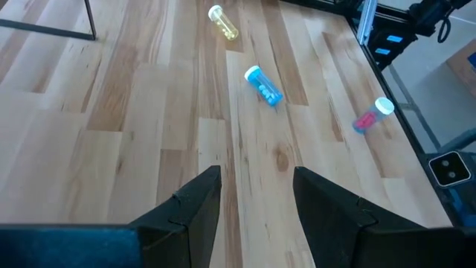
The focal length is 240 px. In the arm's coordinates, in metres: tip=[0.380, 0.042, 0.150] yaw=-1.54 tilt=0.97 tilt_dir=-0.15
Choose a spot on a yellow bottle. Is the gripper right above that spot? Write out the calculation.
Yellow bottle: pixel (217, 16)
Going straight down, the gripper lands at: (208, 245)
Error right in the picture ≈ -0.015 m (as if seen from straight overhead; perspective puts the point's pixel right of the landing spot)
Error up in the picture ≈ 0.365 m
Picture right, in the arm's axes = (cos(yaw), sin(yaw)) = (cos(-1.54), sin(-1.54)) = (0.031, -1.000)
Picture up, in the arm's axes = (-sin(yaw), cos(yaw)) = (1.000, 0.031)
Move = error right * picture right + error up * picture up = -0.015 * (0.031, -1.000) + 0.365 * (1.000, 0.031) = (0.365, 0.026) m
New position = tip + move = (0.380, 0.042) + (0.365, 0.026) = (0.745, 0.068) m
Length of the move = sqrt(0.365^2 + 0.026^2) = 0.366 m
Lined up (within 0.02 m)? 0.366 >= 0.02, so no
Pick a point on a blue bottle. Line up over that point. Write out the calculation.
Blue bottle: pixel (255, 77)
Going straight down, the gripper lands at: (208, 245)
Error right in the picture ≈ 0.051 m
Error up in the picture ≈ 0.234 m
Picture right, in the arm's axes = (cos(yaw), sin(yaw)) = (cos(-1.54), sin(-1.54)) = (0.031, -1.000)
Picture up, in the arm's axes = (-sin(yaw), cos(yaw)) = (1.000, 0.031)
Move = error right * picture right + error up * picture up = 0.051 * (0.031, -1.000) + 0.234 * (1.000, 0.031) = (0.236, -0.044) m
New position = tip + move = (0.380, 0.042) + (0.236, -0.044) = (0.616, -0.002) m
Length of the move = sqrt(0.236^2 + (-0.044)^2) = 0.240 m
Already lined up (within 0.02 m)? 0.240 >= 0.02, so no
